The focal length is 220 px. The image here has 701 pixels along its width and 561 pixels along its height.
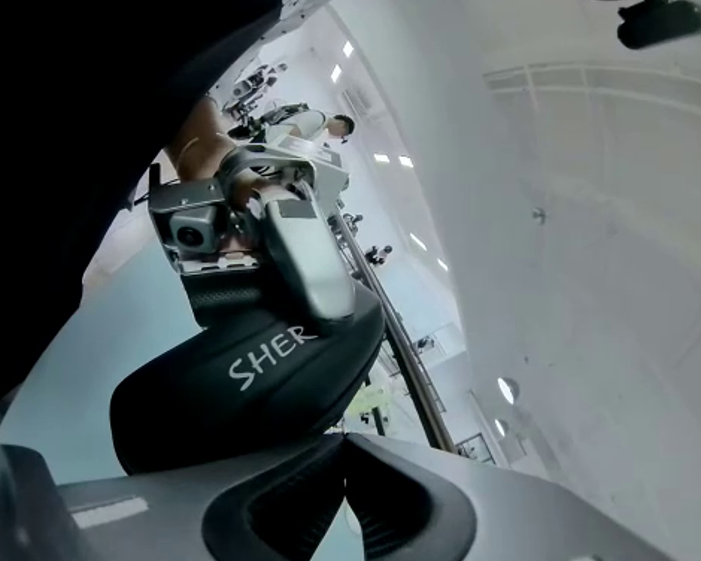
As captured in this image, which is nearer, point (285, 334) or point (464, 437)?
point (285, 334)

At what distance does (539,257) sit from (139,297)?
424.1cm

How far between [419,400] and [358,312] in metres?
0.820

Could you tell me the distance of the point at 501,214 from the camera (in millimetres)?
3080

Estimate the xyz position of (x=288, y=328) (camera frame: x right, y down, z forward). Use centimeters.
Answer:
(-3.1, 2.3, 10.7)

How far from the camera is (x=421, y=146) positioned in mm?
2690

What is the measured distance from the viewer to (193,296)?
5.90 inches

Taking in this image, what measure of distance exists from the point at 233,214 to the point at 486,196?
3.700m

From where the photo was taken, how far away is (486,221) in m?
3.197

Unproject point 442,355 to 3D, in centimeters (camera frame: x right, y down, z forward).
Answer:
(240.0, 189.7, 537.4)

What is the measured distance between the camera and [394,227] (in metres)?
6.386

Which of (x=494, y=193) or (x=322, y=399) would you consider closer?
(x=322, y=399)

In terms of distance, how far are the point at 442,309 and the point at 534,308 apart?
2.530 meters

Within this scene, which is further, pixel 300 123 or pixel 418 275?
pixel 418 275

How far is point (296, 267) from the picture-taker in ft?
0.378

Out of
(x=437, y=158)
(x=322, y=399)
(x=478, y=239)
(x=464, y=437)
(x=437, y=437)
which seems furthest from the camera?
(x=464, y=437)

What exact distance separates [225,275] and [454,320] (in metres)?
6.215

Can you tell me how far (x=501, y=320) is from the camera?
403.7cm

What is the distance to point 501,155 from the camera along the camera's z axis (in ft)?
8.569

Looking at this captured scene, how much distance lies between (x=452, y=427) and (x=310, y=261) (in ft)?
23.156

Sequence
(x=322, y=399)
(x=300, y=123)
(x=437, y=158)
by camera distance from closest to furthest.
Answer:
(x=322, y=399)
(x=300, y=123)
(x=437, y=158)

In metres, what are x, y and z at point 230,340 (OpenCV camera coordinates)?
(-0.057, 0.027, 0.097)

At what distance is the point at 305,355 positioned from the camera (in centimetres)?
10.1
